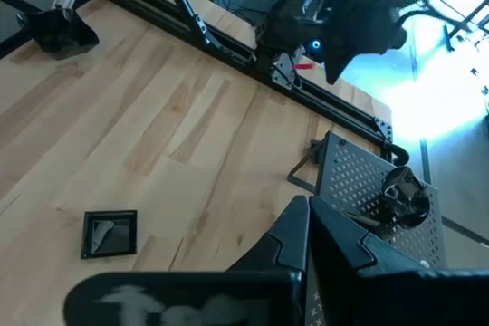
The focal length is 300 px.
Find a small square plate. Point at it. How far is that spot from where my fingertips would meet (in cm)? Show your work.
Where the fingertips would meet: pixel (315, 211), depth: about 10.9 cm
Small square plate: pixel (110, 225), depth: about 39.4 cm
Ahead = object depth - fingertip depth = 39.4 - 10.9 = 28.5 cm
Right of the fingertips: about -24.8 cm
Down from the fingertips: about 6.8 cm
Total distance = sqrt(ahead^2 + right^2 + down^2) = sqrt(28.5^2 + (-24.8)^2 + 6.8^2) = 38.4 cm
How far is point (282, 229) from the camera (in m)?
0.078
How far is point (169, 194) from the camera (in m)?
0.461
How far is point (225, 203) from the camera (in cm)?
49.5
